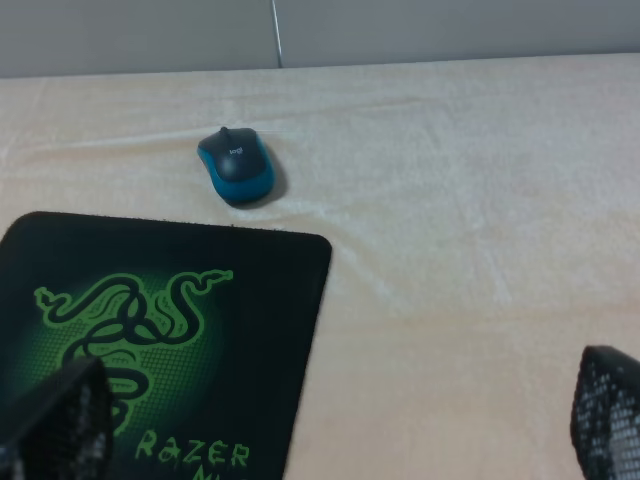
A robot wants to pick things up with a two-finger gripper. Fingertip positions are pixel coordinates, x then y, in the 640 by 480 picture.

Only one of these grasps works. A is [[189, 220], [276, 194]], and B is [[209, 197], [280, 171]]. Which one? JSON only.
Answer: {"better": "B", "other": "slips"}

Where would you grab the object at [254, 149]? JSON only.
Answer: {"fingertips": [[197, 183], [277, 157]]}

